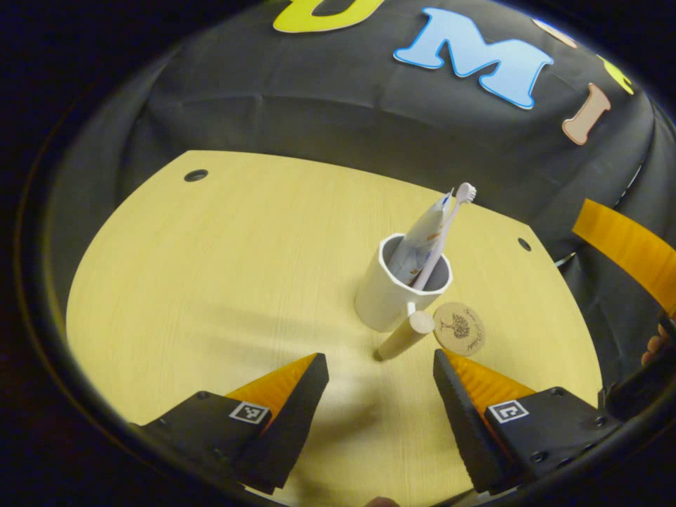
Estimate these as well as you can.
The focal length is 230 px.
[INFO] the spot at <366, 200> camera distance: 473 mm
[INFO] the spot at <241, 407> camera distance: 70 mm
[INFO] camera depth of the round coaster at <460, 327>: 292 mm
[INFO] the bench at <214, 260> distance to camera: 298 mm
[INFO] the round coaster at <460, 327>–the bench at <214, 260> distance: 386 mm
[INFO] 3D dist the white cup at <389, 292> to the spot at <473, 219>: 486 mm
[INFO] the spot at <205, 320> ↔ the spot at <241, 407> distance: 205 mm
